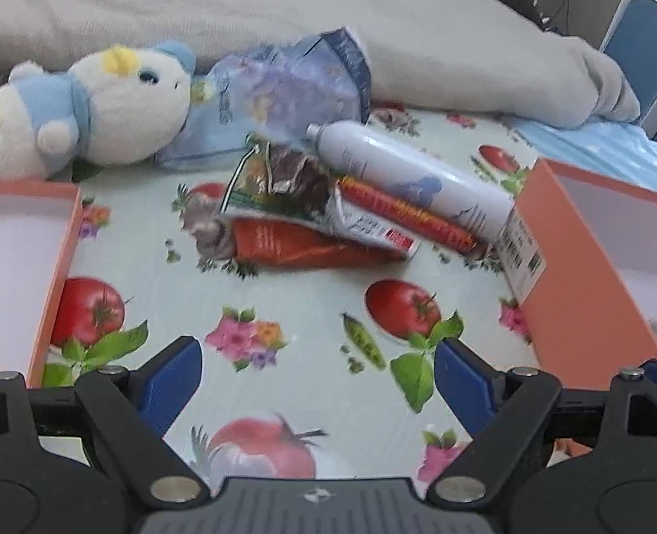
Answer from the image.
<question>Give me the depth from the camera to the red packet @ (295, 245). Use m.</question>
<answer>0.408 m</answer>
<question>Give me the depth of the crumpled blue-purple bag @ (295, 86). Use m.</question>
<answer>0.498 m</answer>
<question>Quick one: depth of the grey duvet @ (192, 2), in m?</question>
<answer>0.627 m</answer>
